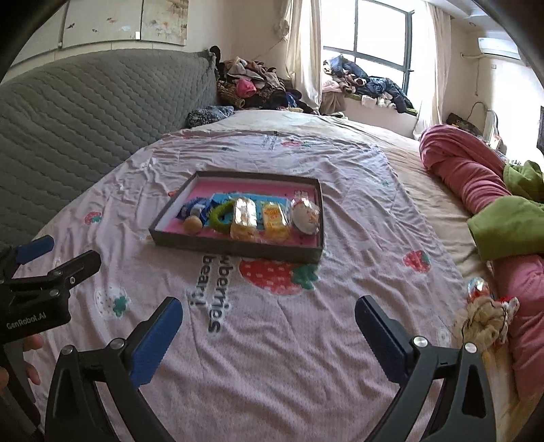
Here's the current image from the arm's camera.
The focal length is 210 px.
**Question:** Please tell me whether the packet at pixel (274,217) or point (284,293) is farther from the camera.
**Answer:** packet at pixel (274,217)

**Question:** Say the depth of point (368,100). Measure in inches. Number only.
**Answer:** 78.7

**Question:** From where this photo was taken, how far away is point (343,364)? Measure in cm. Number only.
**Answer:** 19.3

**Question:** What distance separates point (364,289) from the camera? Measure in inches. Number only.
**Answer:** 10.8

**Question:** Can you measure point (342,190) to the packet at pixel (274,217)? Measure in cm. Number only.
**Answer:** 21.9

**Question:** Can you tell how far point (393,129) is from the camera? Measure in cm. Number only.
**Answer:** 216.7

